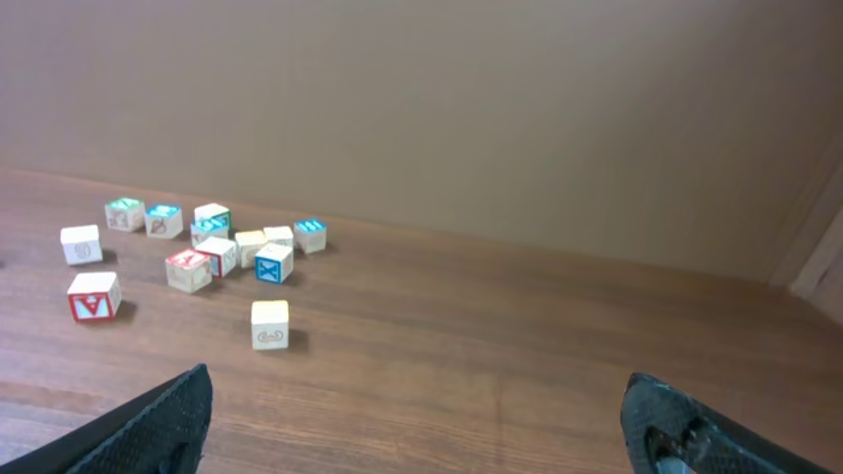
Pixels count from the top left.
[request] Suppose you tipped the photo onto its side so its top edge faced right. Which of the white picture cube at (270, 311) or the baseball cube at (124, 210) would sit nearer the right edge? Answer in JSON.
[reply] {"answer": "the baseball cube"}
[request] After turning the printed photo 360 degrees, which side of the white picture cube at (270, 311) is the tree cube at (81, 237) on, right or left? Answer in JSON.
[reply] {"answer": "left"}
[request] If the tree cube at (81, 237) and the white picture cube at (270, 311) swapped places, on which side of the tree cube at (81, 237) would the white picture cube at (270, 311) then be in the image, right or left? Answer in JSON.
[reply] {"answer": "left"}
